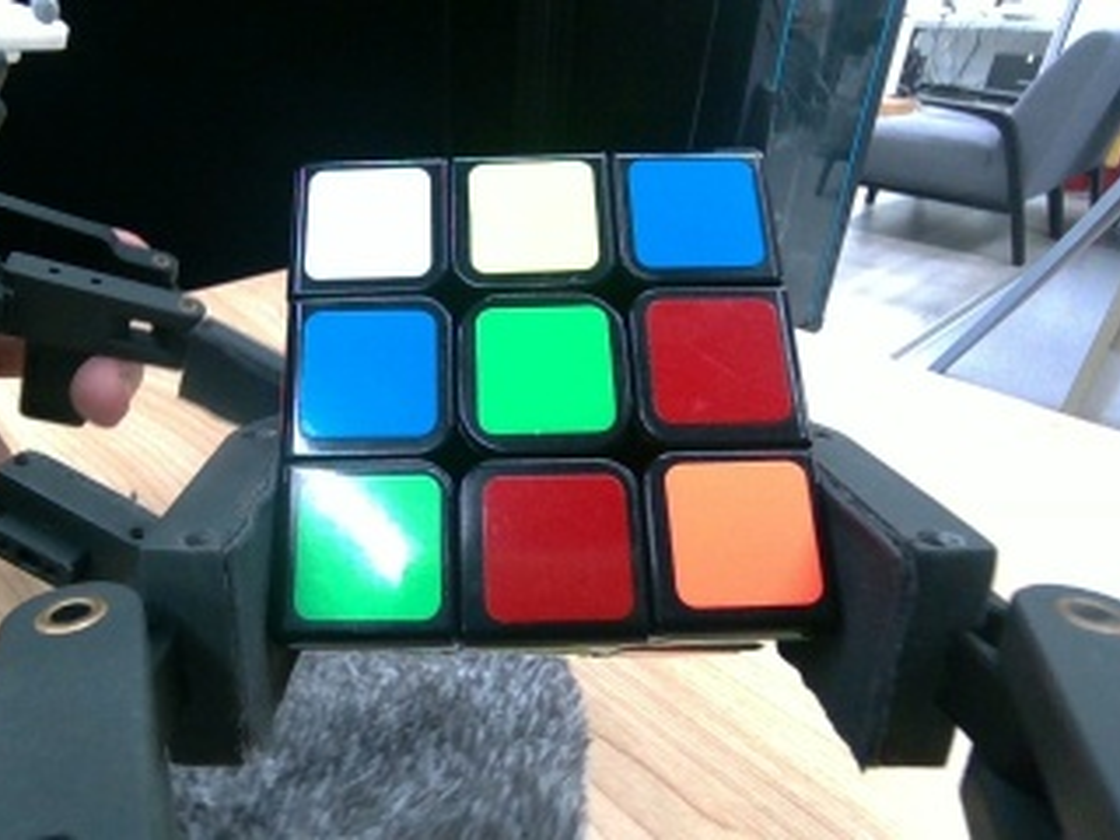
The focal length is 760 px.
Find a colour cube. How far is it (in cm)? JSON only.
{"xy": [547, 495], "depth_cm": 8.1}
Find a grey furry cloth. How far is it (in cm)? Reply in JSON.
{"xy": [428, 743], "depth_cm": 16.9}
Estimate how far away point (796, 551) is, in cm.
8.0
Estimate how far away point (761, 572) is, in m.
0.079
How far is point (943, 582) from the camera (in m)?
0.068
